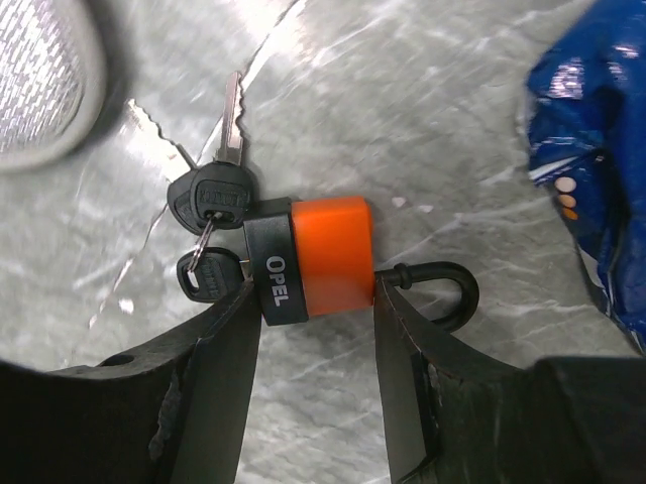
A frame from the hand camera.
Could a parallel gripper set to 40 mm close around the black key at [223, 186]?
Yep.

what is distance of the black key at [223, 186] to the camera
Measure in mm. A rough figure will do. Leave out the unit.
139

